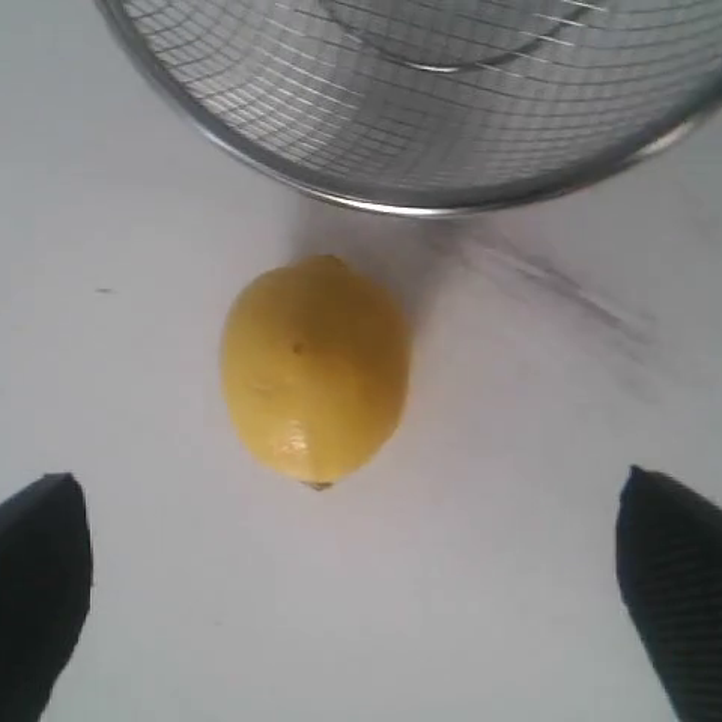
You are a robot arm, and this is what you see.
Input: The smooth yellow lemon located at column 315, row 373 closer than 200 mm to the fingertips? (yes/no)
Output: yes
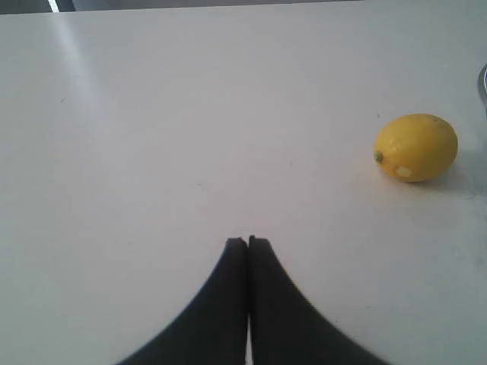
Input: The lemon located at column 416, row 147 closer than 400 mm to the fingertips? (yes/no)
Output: yes
